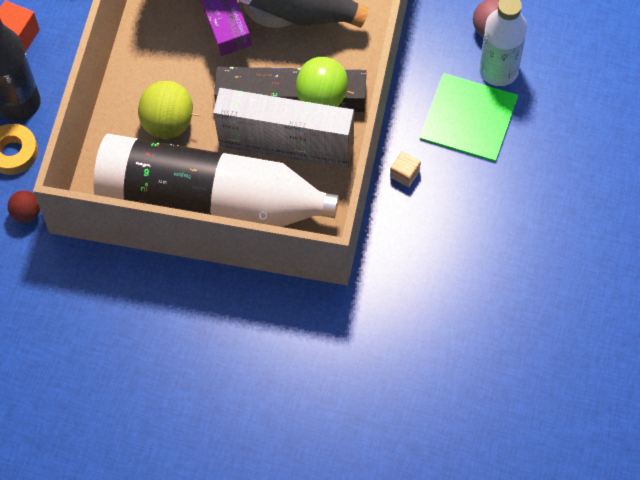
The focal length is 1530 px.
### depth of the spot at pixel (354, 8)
209 cm

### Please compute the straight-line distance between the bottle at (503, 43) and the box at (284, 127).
31 cm

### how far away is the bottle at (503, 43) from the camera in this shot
201 cm

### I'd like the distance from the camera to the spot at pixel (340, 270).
194 cm

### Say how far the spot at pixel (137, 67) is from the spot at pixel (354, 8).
31 cm

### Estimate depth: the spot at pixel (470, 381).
192 cm

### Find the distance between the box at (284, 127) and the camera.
198 cm

